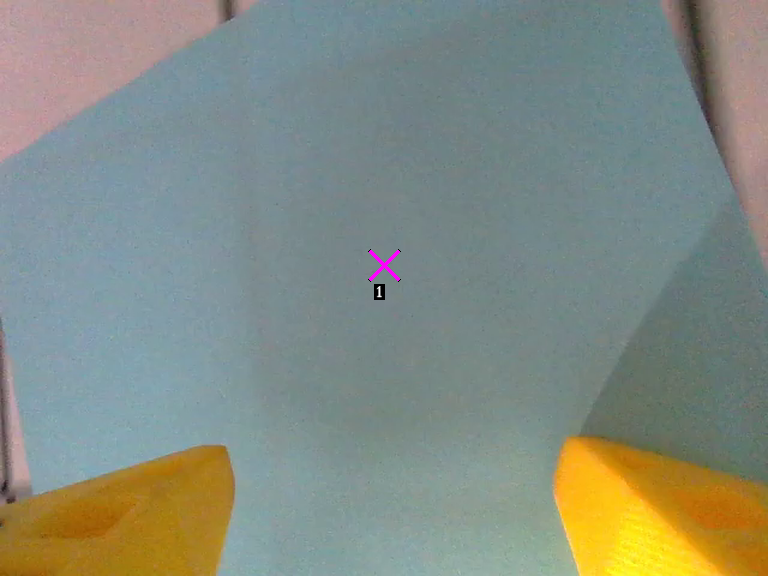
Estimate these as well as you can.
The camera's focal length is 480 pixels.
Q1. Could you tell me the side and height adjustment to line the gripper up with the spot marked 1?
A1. 0.2 cm left and 3.1 cm up

